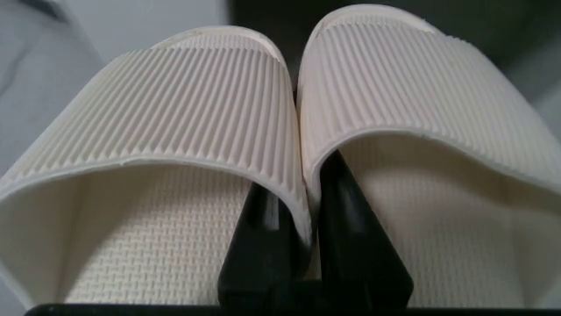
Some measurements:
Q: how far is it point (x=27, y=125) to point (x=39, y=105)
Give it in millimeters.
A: About 79 millimeters, straight-line.
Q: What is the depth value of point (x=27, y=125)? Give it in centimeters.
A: Depth: 87.3 centimeters.
